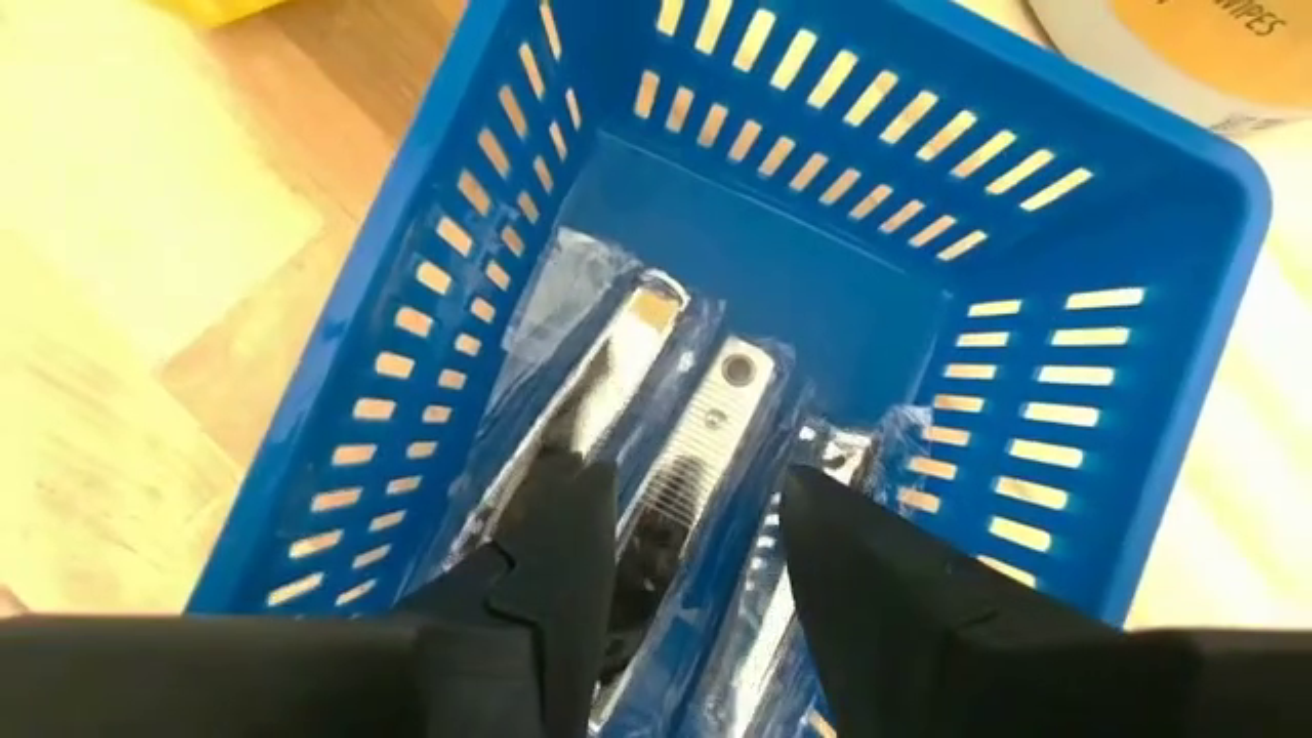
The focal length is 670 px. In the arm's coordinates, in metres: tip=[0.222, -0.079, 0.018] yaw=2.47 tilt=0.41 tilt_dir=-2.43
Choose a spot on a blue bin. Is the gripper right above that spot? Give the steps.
Blue bin: pixel (429, 308)
Going straight down, the gripper lands at: (694, 469)
Gap right in the picture ≈ -0.045 m
Gap up in the picture ≈ 0.028 m
Picture right, in the arm's axes = (cos(yaw), sin(yaw)) = (cos(2.47), sin(2.47)) = (-0.783, 0.622)
Picture up, in the arm's axes = (-sin(yaw), cos(yaw)) = (-0.622, -0.783)
Move = gap right × picture right + gap up × picture up = -0.045 × (-0.783, 0.622) + 0.028 × (-0.622, -0.783) = (0.018, -0.050) m
Goal = tip + move = (0.222, -0.079) + (0.018, -0.050) = (0.240, -0.129) m
Length of the move = √(0.018² + (-0.050)²) = 0.053 m
Lined up (within 0.02 m)? 0.053 ≥ 0.02, so no
